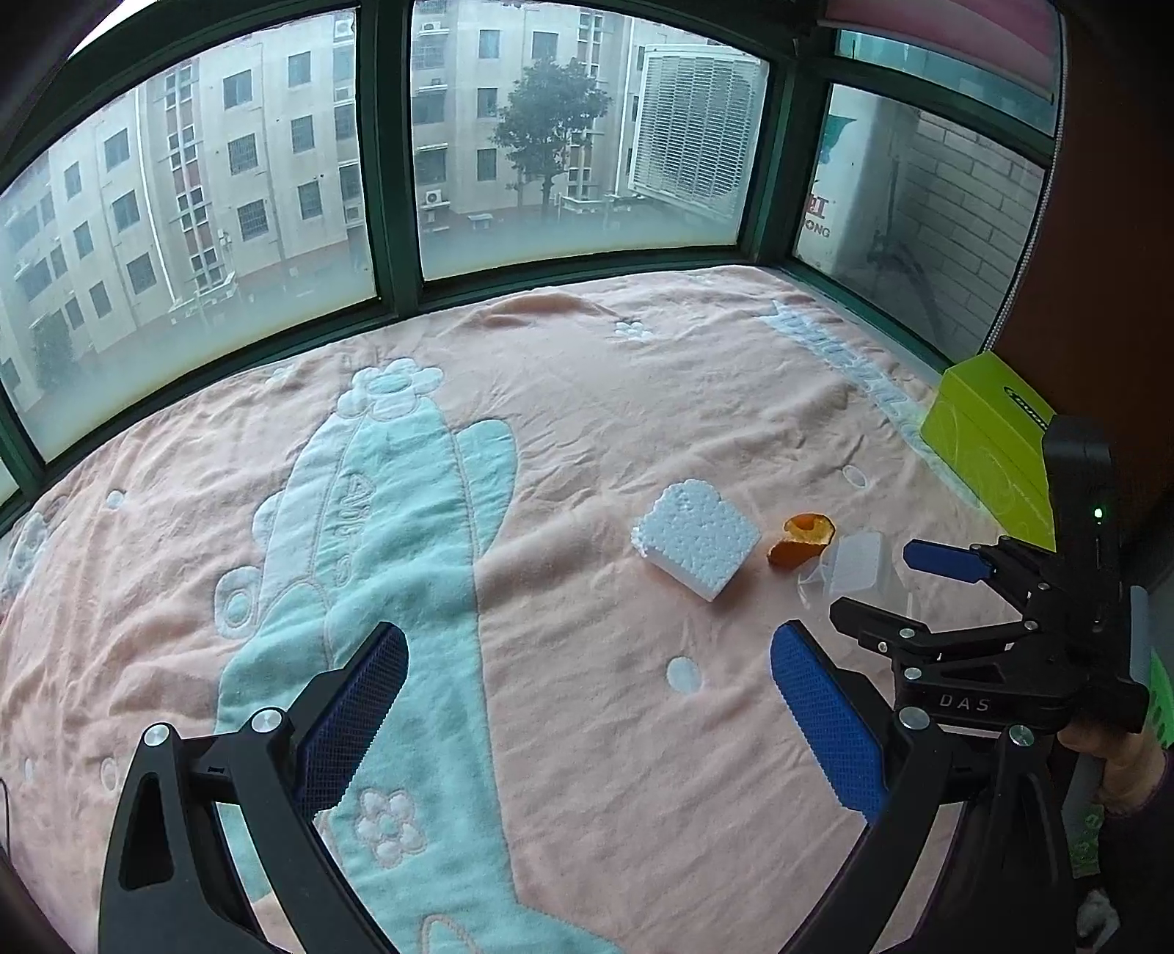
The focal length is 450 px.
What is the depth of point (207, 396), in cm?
35.2
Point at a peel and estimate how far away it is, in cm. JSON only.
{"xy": [803, 540], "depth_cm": 23.9}
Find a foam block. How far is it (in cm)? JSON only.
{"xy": [696, 540], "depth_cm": 24.8}
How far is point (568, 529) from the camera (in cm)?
27.7
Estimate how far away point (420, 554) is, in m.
0.259
